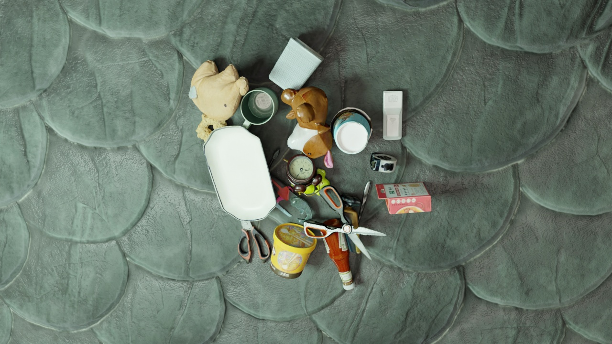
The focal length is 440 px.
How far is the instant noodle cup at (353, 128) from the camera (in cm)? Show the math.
Opposite edges: (352, 107), (352, 154)
Real span ≈ 11.7 cm
Apparent span = 154 − 107 = 47 px
Depth = focal length × real span / apparent span = 440 × 11.7 / 47 = 109.5 cm
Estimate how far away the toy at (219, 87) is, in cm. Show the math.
Opposite edges: (232, 64), (202, 113)
Real span ≈ 13.9 cm
Apparent span = √((232 − 202)² + (113 − 64)²) = 57 px
Depth = focal length × real span / apparent span = 440 × 13.9 / 57 = 107.3 cm
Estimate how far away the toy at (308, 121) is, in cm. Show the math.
Opposite edges: (315, 86), (326, 167)
Real span ≈ 19.6 cm
Apparent span = √((326 − 315)² + (167 − 86)²) = 82 px
Depth = focal length × real span / apparent span = 440 × 19.6 / 82 = 105.2 cm
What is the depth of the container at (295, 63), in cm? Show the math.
Opposite edges: (308, 46), (279, 86)
Real span ≈ 12.2 cm
Apparent span = √((308 − 279)² + (86 − 46)²) = 49 px
Depth = focal length × real span / apparent span = 440 × 12.2 / 49 = 109.6 cm
